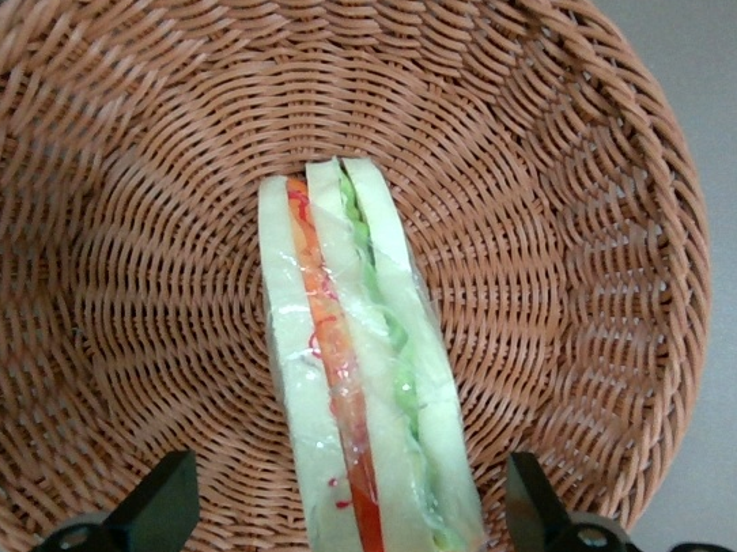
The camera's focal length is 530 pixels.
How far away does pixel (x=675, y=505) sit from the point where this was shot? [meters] 0.249 meters
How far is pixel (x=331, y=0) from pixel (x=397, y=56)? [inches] 1.3 inches
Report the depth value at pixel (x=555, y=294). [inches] 8.9 inches
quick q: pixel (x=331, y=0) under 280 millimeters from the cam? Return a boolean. true
